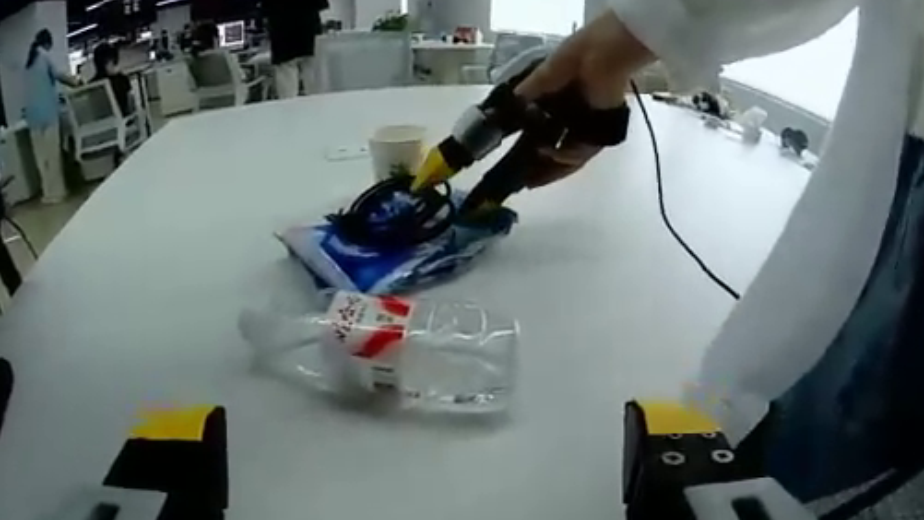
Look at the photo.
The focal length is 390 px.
[request] If this picture were rotated 90 degrees counterclockwise, which of the bottle near (426, 353) or the cup would be further left?
[reply] the cup
[request] Suppose a depth sensor's output is colored so far things are bright and near things are dark. Which of the bottle near (426, 353) or the cup shows up darker?
[reply] the bottle
[request] Considering only the cup and the bottle near (426, 353), is the bottle near (426, 353) in the foreground or the background?
[reply] the foreground
[request] If you index the photo as a matrix with rows counted from the top, does the blue plastic packet near (342, 264) sit in an earlier row than the cup?
[reply] no
[request] If the photo is trimmed a little at a time from the top, which of the blue plastic packet near (342, 264) or the bottle near (426, 353) gets cut off first?
[reply] the blue plastic packet
